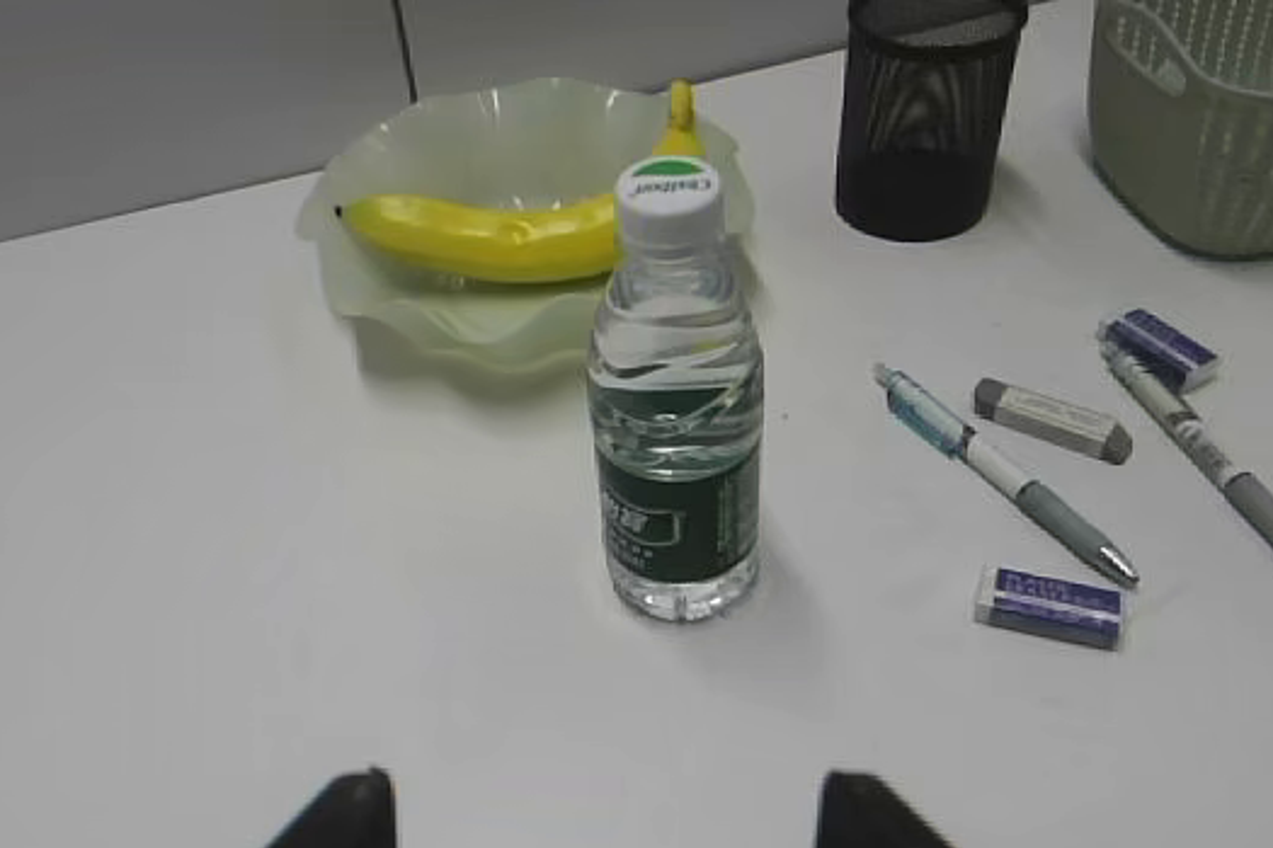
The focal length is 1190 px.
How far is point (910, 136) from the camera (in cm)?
56.2
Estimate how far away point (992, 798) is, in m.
0.382
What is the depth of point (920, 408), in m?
0.503
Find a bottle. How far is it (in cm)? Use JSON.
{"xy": [680, 413], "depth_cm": 35.8}
